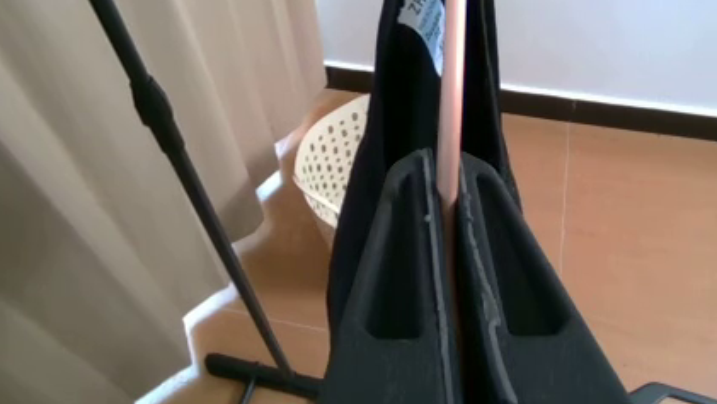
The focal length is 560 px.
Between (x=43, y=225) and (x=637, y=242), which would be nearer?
(x=43, y=225)

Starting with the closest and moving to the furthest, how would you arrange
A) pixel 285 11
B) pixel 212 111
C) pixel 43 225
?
pixel 43 225, pixel 212 111, pixel 285 11

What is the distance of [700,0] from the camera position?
1.218 m

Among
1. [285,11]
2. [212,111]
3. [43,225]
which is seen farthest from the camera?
[285,11]

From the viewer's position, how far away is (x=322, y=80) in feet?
5.723

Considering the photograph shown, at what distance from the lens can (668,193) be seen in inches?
55.62

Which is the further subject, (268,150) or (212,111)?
(268,150)

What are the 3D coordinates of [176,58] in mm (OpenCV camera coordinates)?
(-293, -233, 913)

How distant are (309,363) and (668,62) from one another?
1.174 metres

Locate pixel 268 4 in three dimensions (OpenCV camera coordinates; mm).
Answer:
(-211, -468, 1315)

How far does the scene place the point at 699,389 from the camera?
109.1 cm

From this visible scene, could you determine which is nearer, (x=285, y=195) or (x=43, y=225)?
(x=43, y=225)

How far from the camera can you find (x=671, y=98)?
56.83 inches

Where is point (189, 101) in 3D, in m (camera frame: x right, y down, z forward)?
(-0.292, -0.176, 0.982)

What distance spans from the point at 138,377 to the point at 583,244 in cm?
106.3

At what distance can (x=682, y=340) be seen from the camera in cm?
116.5

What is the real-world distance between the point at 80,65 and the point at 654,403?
1046 mm

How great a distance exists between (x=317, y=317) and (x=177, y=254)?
13.96 inches

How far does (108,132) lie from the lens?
87.8 centimetres

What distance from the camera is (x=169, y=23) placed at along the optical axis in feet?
2.840

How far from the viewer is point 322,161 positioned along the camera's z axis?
1316 mm

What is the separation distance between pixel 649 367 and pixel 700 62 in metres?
0.781

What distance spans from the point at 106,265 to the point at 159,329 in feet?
0.767
